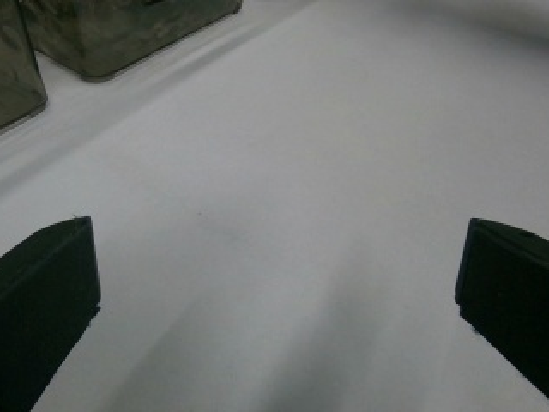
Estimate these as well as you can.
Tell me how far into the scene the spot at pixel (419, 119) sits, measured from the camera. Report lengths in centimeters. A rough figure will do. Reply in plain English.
I'd say 24 centimetres.
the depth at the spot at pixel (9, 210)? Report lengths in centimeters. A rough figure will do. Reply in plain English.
Roughly 14 centimetres.
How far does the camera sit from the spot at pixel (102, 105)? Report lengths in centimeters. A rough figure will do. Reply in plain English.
It's about 19 centimetres away.
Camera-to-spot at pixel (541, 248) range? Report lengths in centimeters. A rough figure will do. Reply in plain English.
It's about 8 centimetres away.
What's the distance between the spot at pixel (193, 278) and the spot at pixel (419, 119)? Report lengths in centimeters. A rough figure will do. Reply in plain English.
Just about 17 centimetres.
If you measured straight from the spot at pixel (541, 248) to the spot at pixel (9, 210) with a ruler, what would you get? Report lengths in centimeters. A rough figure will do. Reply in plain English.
17 centimetres
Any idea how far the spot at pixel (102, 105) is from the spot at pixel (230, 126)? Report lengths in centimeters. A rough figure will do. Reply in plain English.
Roughly 7 centimetres in a straight line.
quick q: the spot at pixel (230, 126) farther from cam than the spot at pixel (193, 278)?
yes
